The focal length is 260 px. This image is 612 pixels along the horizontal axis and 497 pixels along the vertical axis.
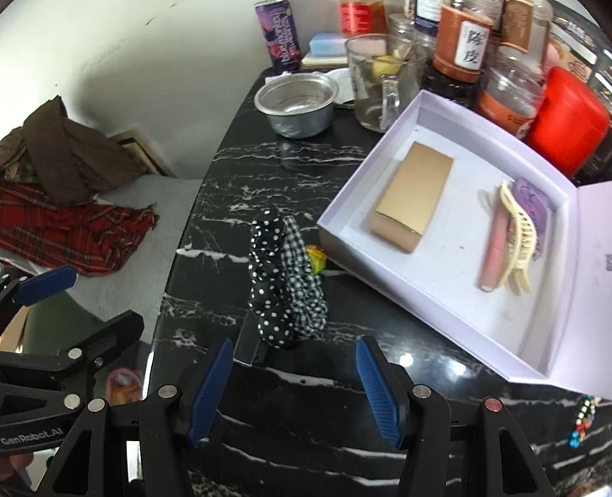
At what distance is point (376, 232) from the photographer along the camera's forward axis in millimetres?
225

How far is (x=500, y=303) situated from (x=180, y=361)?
311 mm

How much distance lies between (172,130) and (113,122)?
0.220 m

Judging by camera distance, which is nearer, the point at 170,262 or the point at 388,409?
the point at 388,409

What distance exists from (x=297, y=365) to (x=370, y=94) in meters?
0.276

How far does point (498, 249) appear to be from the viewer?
195mm

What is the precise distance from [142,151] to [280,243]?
76.3 centimetres

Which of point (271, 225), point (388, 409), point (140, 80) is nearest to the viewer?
point (388, 409)

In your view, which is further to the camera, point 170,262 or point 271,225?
point 170,262

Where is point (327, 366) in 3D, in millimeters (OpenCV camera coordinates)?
(18, 96, 196)

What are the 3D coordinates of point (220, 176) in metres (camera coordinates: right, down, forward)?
(-0.104, -0.089, 0.297)

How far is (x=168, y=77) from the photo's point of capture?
0.439 metres

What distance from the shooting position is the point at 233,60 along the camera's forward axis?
0.409 meters

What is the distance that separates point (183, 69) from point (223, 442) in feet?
2.152

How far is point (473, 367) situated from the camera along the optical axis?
0.174 metres

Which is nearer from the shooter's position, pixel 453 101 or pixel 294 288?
pixel 294 288

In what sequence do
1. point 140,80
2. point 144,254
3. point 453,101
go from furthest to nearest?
point 144,254 > point 140,80 > point 453,101

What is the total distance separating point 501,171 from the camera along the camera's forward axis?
9.54 inches

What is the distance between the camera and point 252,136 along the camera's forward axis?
31.8cm

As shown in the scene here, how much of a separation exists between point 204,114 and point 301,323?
0.594 metres

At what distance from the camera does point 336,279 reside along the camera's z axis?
0.739ft

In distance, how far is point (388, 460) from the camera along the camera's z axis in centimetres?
15.3

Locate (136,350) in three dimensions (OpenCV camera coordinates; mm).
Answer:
(-629, 365, 755)
